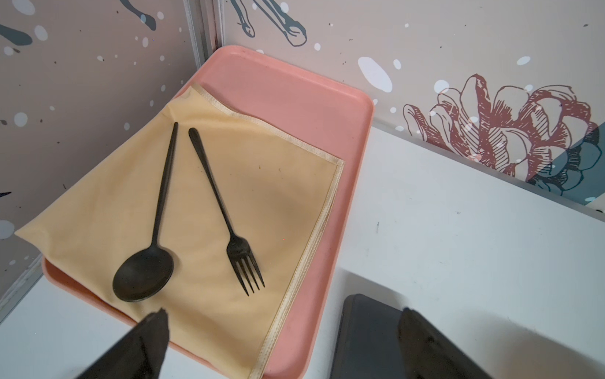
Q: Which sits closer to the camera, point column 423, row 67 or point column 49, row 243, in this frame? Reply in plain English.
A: In this photo, of point column 423, row 67 and point column 49, row 243, the one closer to the camera is point column 49, row 243.
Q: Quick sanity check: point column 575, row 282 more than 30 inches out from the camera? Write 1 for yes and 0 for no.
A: 0
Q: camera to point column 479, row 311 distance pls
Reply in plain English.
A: The depth of point column 479, row 311 is 11.1 inches.
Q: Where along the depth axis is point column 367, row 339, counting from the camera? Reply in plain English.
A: The distance between the lens and point column 367, row 339 is 9.0 inches.
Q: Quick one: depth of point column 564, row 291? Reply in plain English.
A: From the viewpoint of this photo, point column 564, row 291 is 12.3 inches away.
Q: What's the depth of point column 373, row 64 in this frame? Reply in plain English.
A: From where the picture was taken, point column 373, row 64 is about 14.3 inches away.
